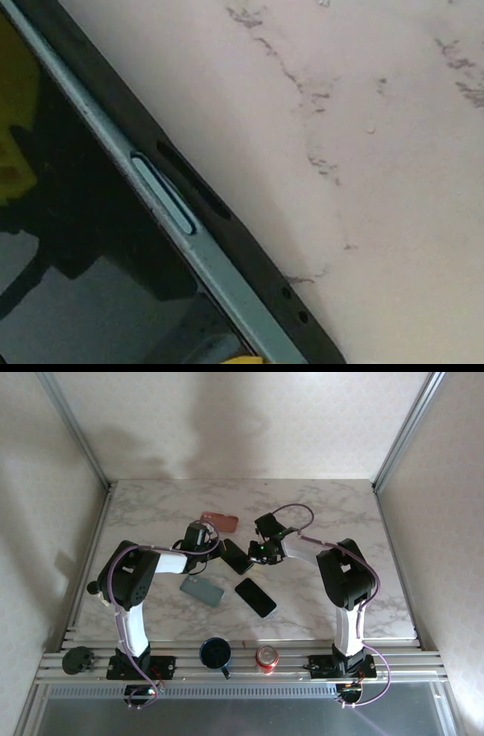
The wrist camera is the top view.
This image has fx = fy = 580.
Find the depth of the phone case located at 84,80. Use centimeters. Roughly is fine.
10 centimeters.

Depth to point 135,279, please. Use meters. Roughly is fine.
0.10 meters.

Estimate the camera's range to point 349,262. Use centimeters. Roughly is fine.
9 centimeters.

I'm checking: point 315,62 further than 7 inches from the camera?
No.

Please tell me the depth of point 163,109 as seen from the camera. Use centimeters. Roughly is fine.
10 centimeters.

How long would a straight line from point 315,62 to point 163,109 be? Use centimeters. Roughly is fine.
3 centimeters.

